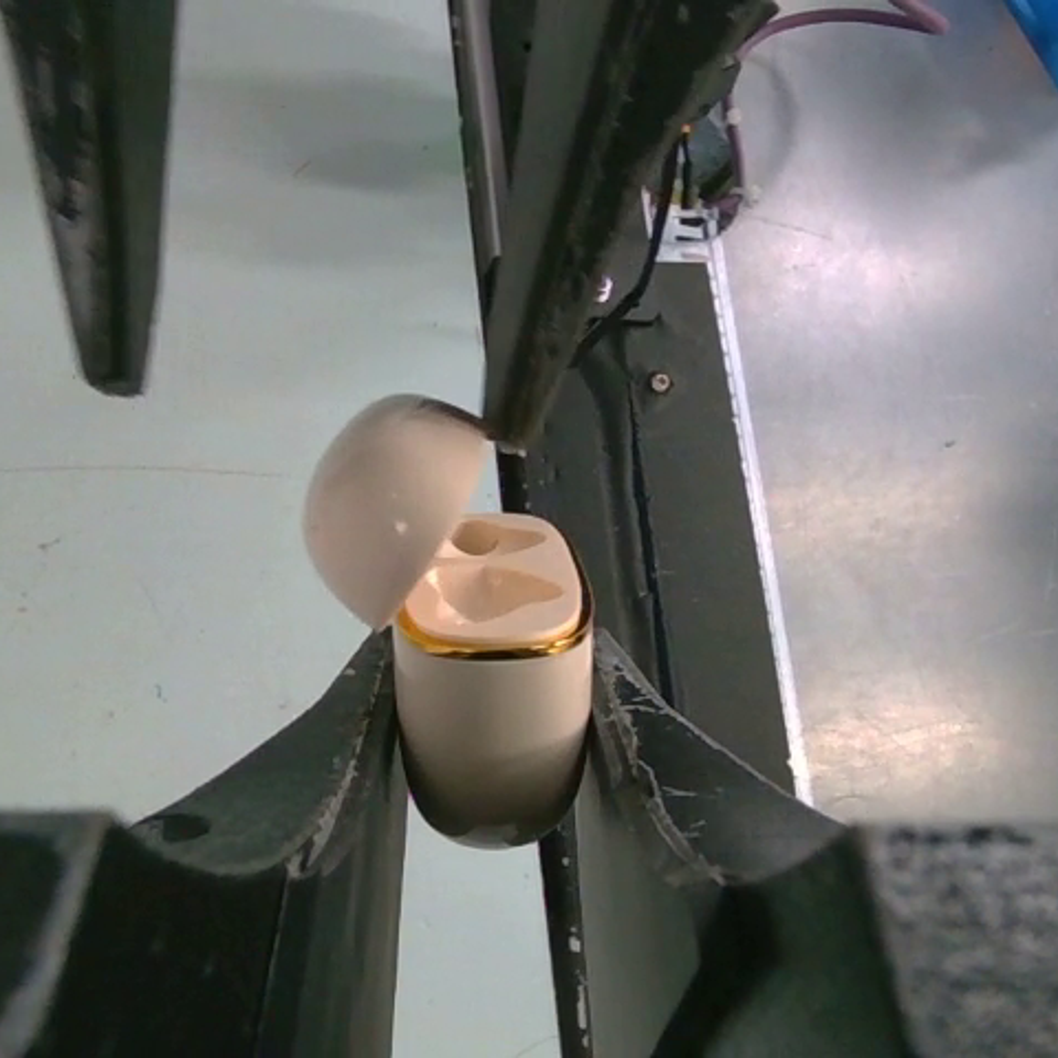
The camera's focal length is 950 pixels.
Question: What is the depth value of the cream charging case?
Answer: It's about 4.1 inches away.

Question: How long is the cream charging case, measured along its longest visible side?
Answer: My estimate is 2.0 inches.

